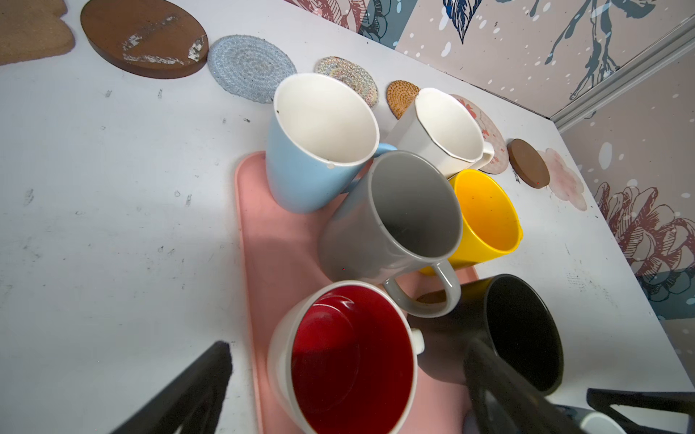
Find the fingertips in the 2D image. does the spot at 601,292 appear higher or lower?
Higher.
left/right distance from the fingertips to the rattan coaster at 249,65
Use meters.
Left: 0.117 meters.
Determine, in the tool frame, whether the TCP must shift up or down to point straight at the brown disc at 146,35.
Up.
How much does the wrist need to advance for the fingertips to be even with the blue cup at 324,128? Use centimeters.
18.2 centimeters.
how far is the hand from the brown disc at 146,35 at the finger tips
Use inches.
13.8 inches.
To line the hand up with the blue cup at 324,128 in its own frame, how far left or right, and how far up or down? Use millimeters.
Left: 18 millimeters; up: 49 millimeters.
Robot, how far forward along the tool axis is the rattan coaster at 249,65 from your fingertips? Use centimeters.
29.3 centimeters.
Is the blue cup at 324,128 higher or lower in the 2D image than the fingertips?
Higher.
